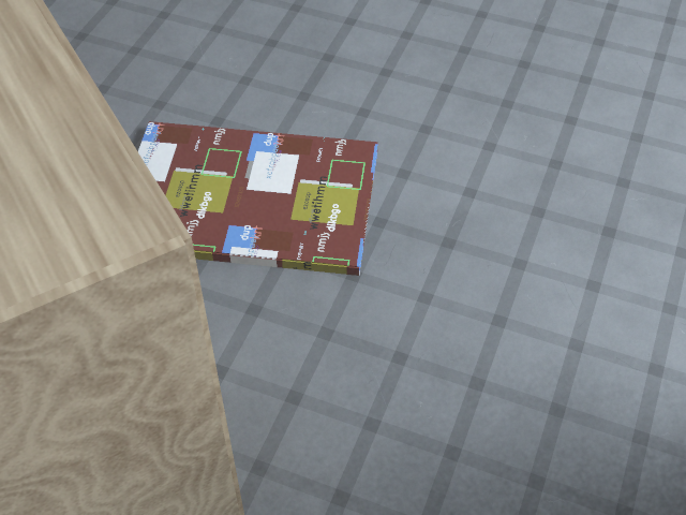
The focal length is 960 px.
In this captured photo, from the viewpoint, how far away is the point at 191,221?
0.732 meters

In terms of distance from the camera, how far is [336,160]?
77.2 cm

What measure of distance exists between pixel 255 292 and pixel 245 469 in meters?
0.141

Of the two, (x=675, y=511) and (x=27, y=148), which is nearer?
(x=27, y=148)

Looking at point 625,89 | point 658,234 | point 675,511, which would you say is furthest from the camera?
point 625,89

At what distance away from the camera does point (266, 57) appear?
2.843ft

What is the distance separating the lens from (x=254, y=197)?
747mm

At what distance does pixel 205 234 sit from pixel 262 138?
10.9cm

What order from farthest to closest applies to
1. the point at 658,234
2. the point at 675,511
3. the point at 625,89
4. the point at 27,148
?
the point at 625,89, the point at 658,234, the point at 675,511, the point at 27,148

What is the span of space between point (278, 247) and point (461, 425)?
0.628ft

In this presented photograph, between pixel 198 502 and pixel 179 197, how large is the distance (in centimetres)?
28.4

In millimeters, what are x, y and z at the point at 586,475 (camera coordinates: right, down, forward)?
(155, 139, 611)

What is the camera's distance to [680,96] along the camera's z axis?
2.738 ft

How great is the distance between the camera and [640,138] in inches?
31.55

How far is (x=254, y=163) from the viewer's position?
30.31 inches

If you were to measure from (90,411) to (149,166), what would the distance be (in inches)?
14.84

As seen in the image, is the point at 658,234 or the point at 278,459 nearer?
the point at 278,459

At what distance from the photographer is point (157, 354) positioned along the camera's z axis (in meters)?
0.416

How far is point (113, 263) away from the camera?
14.58 inches

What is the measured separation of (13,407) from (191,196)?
0.373 m

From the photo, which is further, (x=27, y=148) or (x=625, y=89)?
(x=625, y=89)

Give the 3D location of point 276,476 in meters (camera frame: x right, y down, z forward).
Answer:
(-0.043, 0.139, 0.611)

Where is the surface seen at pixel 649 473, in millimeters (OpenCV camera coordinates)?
(195, 138, 612)
